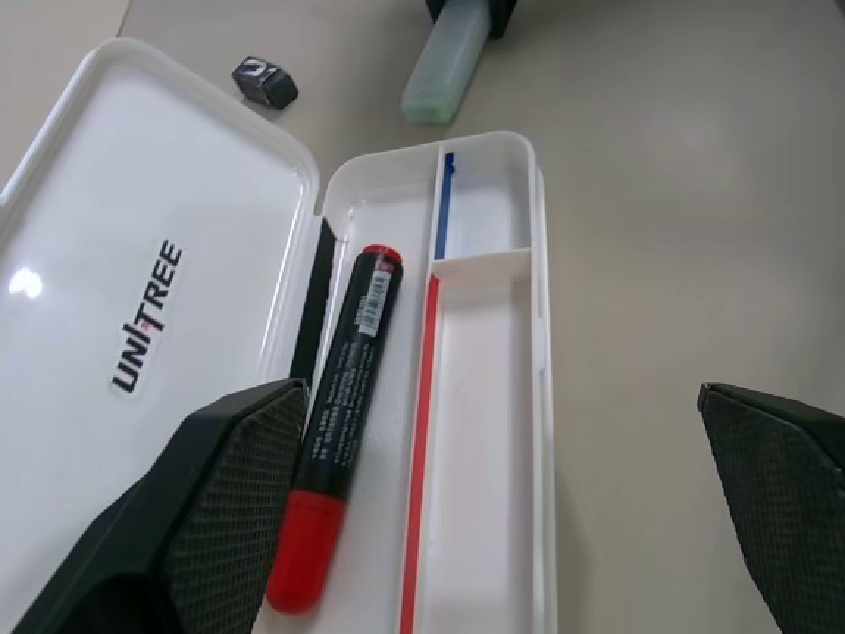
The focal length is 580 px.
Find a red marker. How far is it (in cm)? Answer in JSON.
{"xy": [312, 522], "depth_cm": 14.9}
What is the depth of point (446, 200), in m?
0.208
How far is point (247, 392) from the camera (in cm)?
9.0
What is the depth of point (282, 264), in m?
0.195
